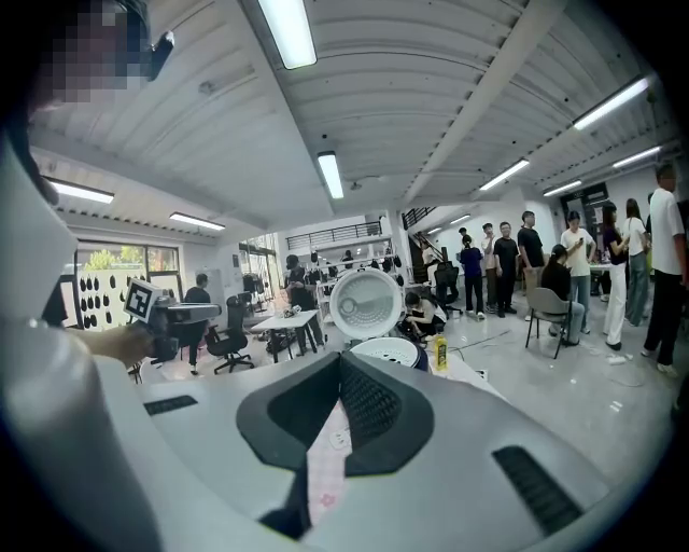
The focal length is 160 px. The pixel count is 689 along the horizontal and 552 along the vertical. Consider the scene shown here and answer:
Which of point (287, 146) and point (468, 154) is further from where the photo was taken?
point (468, 154)

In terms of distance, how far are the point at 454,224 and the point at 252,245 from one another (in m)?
5.80

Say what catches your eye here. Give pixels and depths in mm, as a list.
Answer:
- steamer tray (384, 353): 498 mm

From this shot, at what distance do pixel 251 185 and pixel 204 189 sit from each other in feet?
2.63

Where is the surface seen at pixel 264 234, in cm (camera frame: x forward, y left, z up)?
(396.2, 210.2, 101.4)

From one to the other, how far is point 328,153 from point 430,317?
2530 millimetres

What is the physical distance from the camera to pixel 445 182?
293.6 cm

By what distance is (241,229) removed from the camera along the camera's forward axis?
380.9 cm

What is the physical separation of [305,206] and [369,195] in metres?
1.50

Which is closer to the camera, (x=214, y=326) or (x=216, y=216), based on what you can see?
(x=214, y=326)

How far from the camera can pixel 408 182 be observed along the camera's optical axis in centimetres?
306.6

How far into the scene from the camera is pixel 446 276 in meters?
2.80

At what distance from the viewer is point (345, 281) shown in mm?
602

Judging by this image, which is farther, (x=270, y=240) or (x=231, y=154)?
(x=270, y=240)

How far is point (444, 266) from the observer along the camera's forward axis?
284.6 centimetres

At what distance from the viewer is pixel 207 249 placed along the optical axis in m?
3.56

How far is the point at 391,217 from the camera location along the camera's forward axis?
3912mm

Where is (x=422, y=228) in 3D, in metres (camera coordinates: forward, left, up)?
(4.372, -2.285, 1.311)
